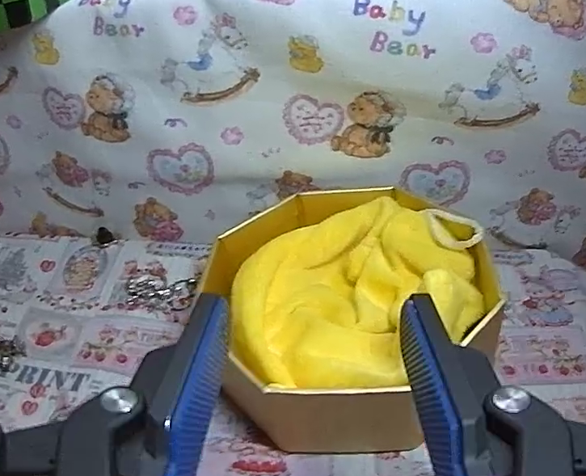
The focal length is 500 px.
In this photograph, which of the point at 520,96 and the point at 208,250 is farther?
the point at 208,250

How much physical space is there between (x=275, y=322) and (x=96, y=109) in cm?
14.1

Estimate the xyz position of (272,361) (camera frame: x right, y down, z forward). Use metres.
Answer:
(-0.007, 0.045, 0.174)

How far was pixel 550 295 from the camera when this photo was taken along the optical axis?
23.2cm

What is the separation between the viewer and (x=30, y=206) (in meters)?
0.287

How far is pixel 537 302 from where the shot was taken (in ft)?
0.750

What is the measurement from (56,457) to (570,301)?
0.240 m

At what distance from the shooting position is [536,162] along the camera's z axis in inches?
8.89

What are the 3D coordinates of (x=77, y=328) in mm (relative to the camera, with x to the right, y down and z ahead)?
(-109, 48, 234)

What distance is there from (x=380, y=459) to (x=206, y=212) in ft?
0.525

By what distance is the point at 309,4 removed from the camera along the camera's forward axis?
0.620 ft

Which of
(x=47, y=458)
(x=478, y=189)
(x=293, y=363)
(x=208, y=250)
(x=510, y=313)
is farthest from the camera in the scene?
(x=208, y=250)

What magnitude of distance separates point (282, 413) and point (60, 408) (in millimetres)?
106

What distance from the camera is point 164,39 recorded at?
207mm

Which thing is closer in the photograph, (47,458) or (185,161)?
(47,458)

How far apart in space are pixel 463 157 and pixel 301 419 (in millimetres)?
149

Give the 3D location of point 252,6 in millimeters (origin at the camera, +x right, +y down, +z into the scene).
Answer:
(-18, -97, 193)

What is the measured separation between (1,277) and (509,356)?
28.1cm

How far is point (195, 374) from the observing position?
93 mm

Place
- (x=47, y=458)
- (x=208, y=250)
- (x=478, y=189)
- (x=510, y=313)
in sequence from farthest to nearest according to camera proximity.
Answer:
(x=208, y=250) > (x=478, y=189) > (x=510, y=313) > (x=47, y=458)

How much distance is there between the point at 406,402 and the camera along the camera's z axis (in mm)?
150

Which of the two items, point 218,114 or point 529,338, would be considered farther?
point 218,114

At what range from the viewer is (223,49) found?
0.211 m
